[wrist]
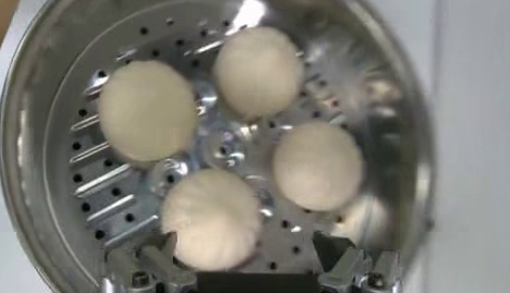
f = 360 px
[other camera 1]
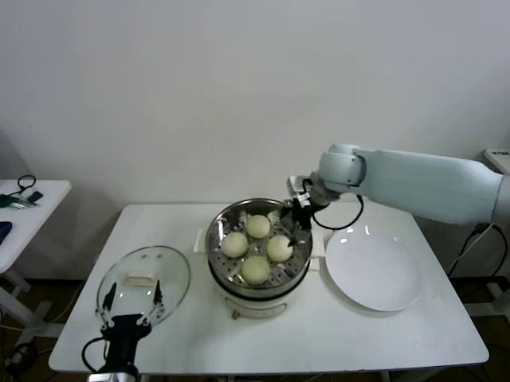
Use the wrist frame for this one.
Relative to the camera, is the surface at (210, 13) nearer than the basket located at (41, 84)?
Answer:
no
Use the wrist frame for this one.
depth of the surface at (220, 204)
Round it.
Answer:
That's 0.24m.
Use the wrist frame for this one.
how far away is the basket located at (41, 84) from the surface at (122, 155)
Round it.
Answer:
It's about 0.08m.
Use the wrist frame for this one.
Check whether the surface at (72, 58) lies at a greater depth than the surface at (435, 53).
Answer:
no
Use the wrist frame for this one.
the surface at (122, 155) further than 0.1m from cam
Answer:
yes
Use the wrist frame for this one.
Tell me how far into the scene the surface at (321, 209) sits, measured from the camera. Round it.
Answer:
The surface at (321, 209) sits about 0.30m away.
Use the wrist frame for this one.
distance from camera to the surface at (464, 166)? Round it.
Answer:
Its depth is about 0.53m.
